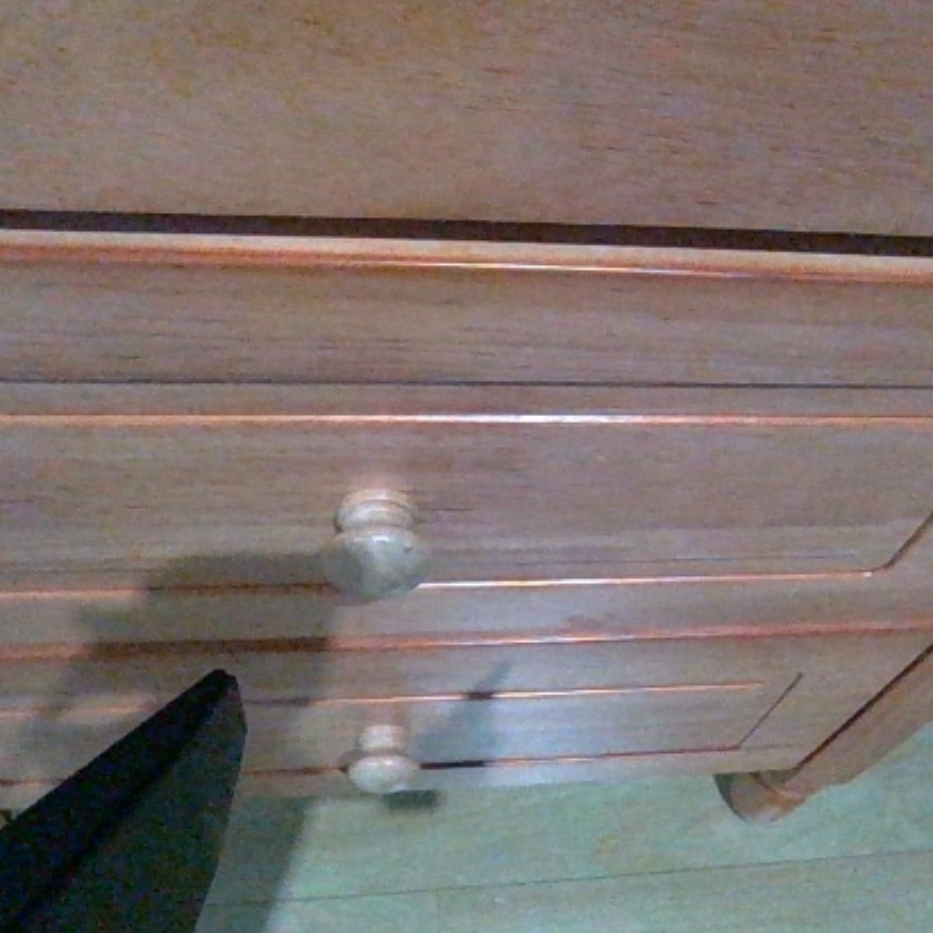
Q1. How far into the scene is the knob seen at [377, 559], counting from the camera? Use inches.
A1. 8 inches.

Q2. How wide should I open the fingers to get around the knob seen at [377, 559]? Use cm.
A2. 2 centimeters.

